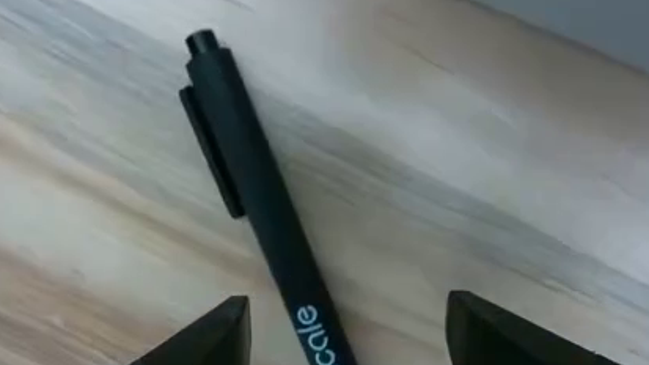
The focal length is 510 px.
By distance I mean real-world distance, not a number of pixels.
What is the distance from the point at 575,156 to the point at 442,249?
0.035 metres

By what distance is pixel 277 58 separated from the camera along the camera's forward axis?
11.3cm

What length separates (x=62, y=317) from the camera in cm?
11.7

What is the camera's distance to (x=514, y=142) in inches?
4.49

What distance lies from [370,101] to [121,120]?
55 mm

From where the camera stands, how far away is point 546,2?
0.111m

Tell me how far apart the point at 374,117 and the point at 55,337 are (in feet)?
0.302

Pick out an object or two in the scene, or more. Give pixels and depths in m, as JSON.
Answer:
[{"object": "black pen", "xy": [280, 254], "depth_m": 0.109}]

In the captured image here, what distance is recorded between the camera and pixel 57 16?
0.367ft

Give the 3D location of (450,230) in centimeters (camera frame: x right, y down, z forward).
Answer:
(2.8, 1.1, 11.5)

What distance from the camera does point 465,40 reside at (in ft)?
0.369

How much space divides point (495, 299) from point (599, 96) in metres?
0.049

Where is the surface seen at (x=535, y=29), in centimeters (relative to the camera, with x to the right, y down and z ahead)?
(4.4, -3.2, 11.2)

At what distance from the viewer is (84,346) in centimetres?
11.8

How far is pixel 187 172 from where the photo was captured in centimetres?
11.5
